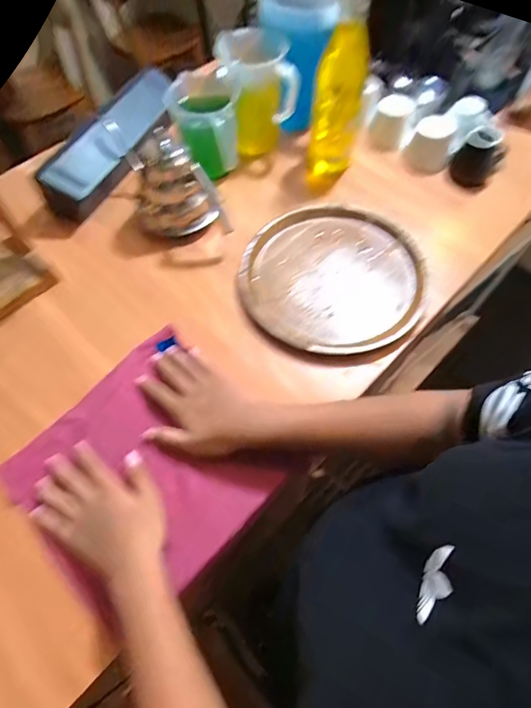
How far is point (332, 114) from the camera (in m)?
0.664
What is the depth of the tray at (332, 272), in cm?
62.7
